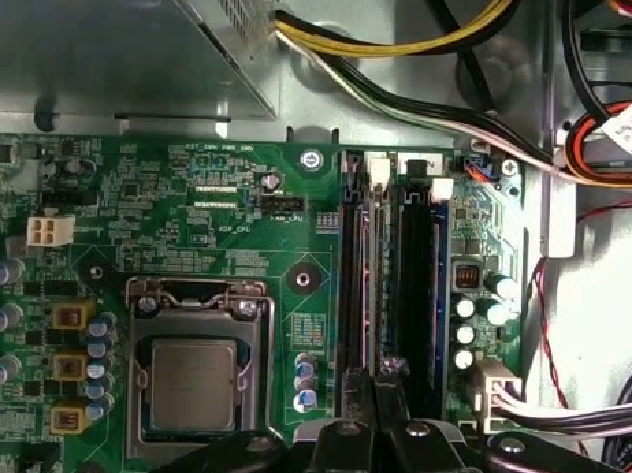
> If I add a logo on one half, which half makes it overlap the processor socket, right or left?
Left.
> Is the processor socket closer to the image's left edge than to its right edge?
Yes.
